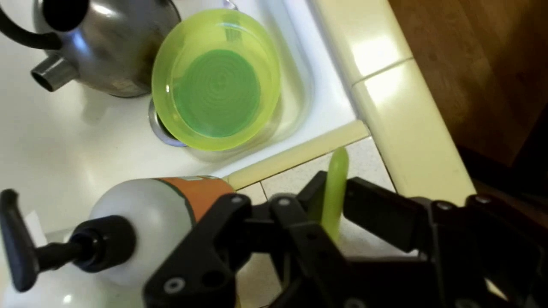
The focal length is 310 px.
Operator: what is distance of the yellow-green spoon at (336, 192) to the camera
Measure in cm. Reply in plain English.
Robot: In camera coordinates, the yellow-green spoon at (336, 192) has a depth of 15.6 centimeters.
Operator: Find the real distance, not the image one, between the kettle at (128, 51) and the yellow-green spoon at (336, 192). Measure in cm. Reply in plain English.
Robot: Measured point to point, the kettle at (128, 51) and the yellow-green spoon at (336, 192) are 40.5 centimeters apart.
Operator: What's the depth of the kettle at (128, 51) in this frame? Measure in cm. Reply in plain English.
Robot: From the lens, the kettle at (128, 51) is about 44.0 centimeters away.
Operator: From the viewpoint of this shot, is the spot at (236, 149) under 28 centimeters away?
Robot: no
Operator: Estimate how far from the lens the spot at (244, 55) is. Measure in cm. Reply in plain English.
Robot: The image puts the spot at (244, 55) at a depth of 42.7 centimeters.
Operator: Report the depth value at the spot at (424, 42). Measure in cm. Reply in plain English.
Robot: The camera is separated from the spot at (424, 42) by 109.2 centimeters.
Operator: Say the depth of the spot at (481, 141). Measure in cm. Reply in plain English.
Robot: The camera is separated from the spot at (481, 141) by 104.8 centimeters.
Operator: Of the two, the spot at (45, 279) and the spot at (18, 241), which is closest to the camera? Reply in plain English.
Robot: The spot at (45, 279) and the spot at (18, 241) differ in depth, and the closer of them is the spot at (18, 241).
